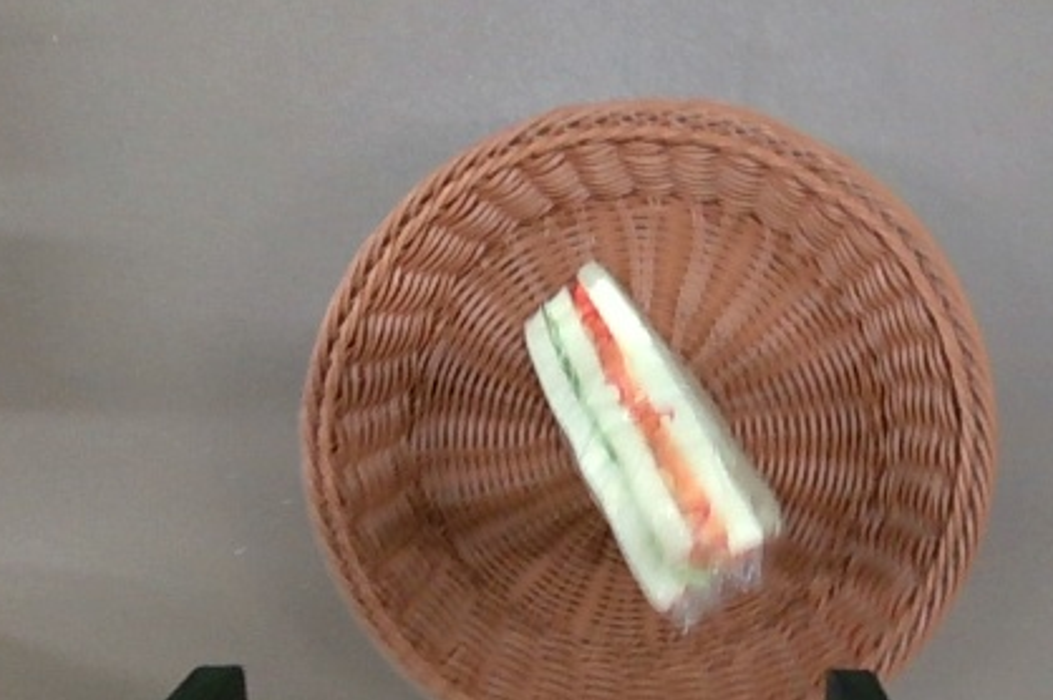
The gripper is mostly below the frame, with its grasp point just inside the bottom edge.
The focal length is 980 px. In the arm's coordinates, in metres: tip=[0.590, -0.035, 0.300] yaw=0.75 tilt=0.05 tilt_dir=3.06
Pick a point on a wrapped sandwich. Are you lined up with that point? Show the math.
Wrapped sandwich: at (653, 441)
Going straight down, the gripper lands at: (600, 433)
Error right in the image: about 0.021 m
Error up in the image: about -0.001 m
Image right, in the arm's axes = (cos(yaw), sin(yaw)) = (cos(0.75), sin(0.75)) = (0.732, 0.682)
Image up, in the arm's axes = (-sin(yaw), cos(yaw)) = (-0.682, 0.732)
Move = error right * image right + error up * image up = 0.021 * (0.732, 0.682) + (-0.001) * (-0.682, 0.732) = (0.016, 0.014) m
New position = tip + move = (0.590, -0.035) + (0.016, 0.014) = (0.606, -0.021) m
Distance to move = sqrt(0.016^2 + 0.014^2) = 0.021 m
Lined up (within 0.02 m)? 0.021 >= 0.02, so no
